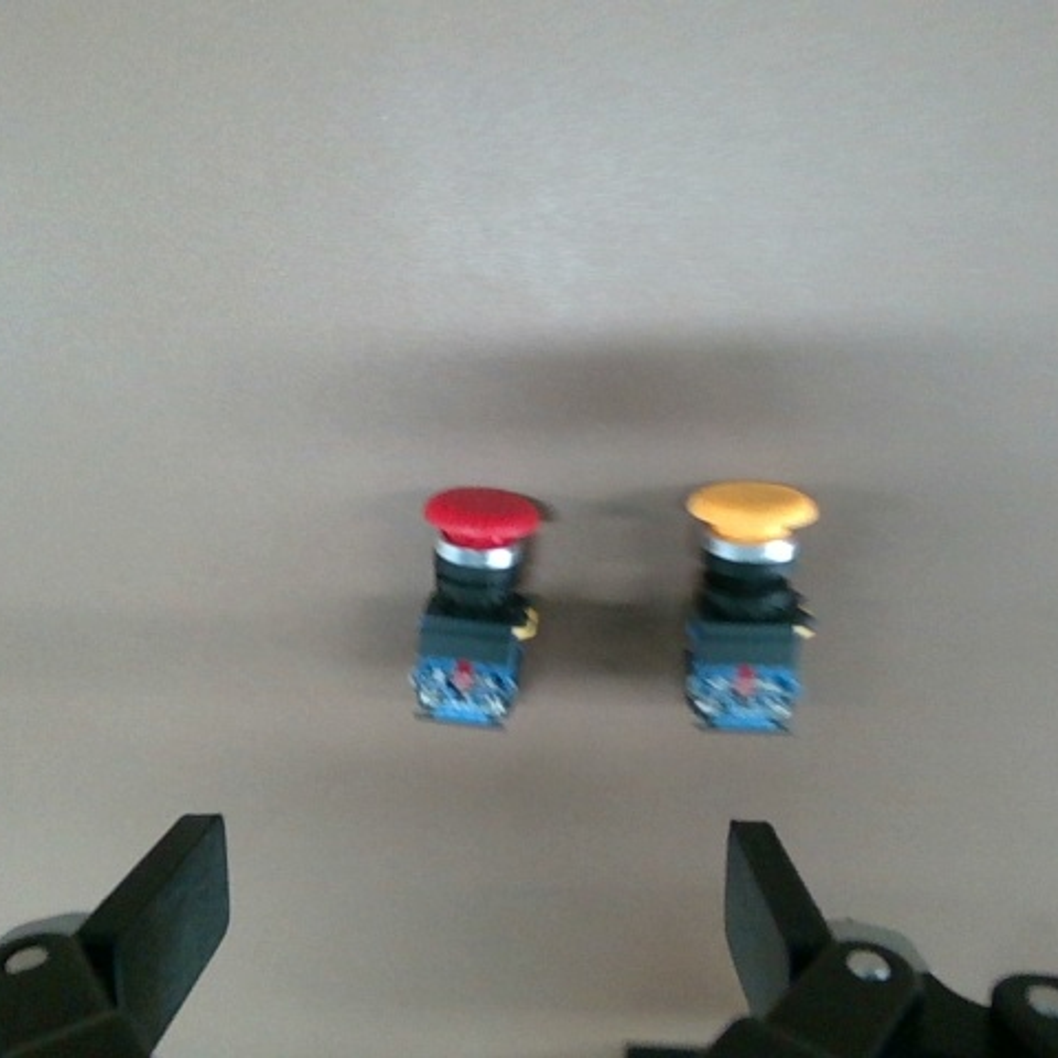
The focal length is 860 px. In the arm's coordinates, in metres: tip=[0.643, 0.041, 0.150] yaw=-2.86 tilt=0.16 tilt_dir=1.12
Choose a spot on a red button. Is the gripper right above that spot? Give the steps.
Red button: pixel (483, 596)
Going straight down, the gripper lands at: (551, 598)
Gap right in the picture ≈ -0.020 m
Gap up in the picture ≈ 0.009 m
Picture right, in the arm's axes = (cos(yaw), sin(yaw)) = (cos(-2.86), sin(-2.86)) = (-0.961, -0.278)
Picture up, in the arm's axes = (-sin(yaw), cos(yaw)) = (0.278, -0.961)
Move = gap right · picture right + gap up · picture up = -0.020 · (-0.961, -0.278) + 0.009 · (0.278, -0.961) = (0.022, -0.003) m
New position = tip + move = (0.643, 0.041) + (0.022, -0.003) = (0.665, 0.038) m
Distance to move = √(0.022² + (-0.003)²) = 0.022 m
Lined up (within 0.02 m)? 0.022 ≥ 0.02, so no
